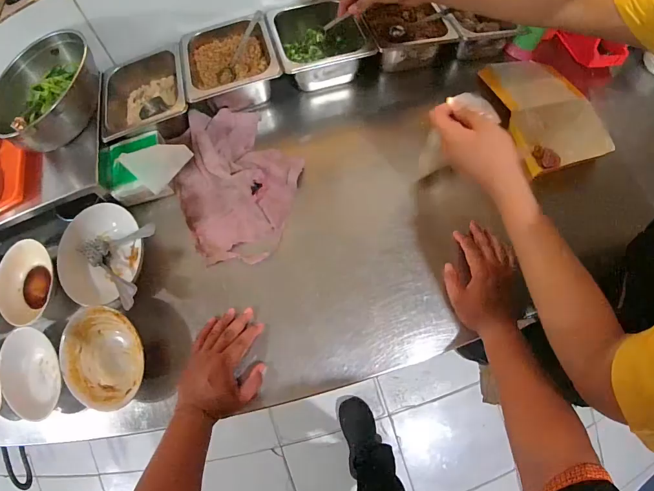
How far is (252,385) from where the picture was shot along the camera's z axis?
1.739 ft

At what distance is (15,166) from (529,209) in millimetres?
760

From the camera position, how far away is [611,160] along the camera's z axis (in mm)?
620

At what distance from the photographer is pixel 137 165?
0.574m

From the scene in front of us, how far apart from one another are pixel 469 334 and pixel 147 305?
51.3 cm

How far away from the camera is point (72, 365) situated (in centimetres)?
51.4

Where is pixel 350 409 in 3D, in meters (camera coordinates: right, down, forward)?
(0.082, 0.573, 1.309)

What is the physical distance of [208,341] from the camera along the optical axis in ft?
1.802

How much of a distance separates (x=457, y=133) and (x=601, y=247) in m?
0.342

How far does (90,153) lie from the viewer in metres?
0.618

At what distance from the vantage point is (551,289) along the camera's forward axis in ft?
1.174

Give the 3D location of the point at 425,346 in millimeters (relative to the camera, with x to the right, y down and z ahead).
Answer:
(145, 150, 565)

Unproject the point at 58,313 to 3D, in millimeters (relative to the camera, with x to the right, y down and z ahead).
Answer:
(-470, 123, 576)

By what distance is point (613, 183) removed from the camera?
0.595 meters

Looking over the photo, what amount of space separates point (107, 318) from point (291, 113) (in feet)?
1.597

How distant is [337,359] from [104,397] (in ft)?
1.215

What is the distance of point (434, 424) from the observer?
1305 mm

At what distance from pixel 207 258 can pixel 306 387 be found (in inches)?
9.77
